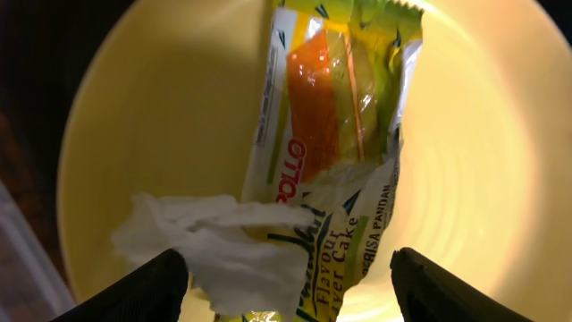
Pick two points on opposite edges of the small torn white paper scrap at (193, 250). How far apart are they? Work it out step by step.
Real span ≈ 6.6 cm
Edges: (111, 238), (306, 267)
Apparent span = √((306 − 111)² + (267 − 238)²) = 197 px
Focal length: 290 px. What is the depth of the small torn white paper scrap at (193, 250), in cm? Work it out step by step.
Depth = focal length × real span / apparent span = 290 × 6.6 / 197 = 9.7 cm
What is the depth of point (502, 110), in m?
0.116
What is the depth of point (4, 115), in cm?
10.6
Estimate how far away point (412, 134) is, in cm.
11.8
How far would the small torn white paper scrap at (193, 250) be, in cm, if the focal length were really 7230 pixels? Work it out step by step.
Depth = focal length × real span / apparent span = 7230 × 6.6 / 197 = 242.2 cm
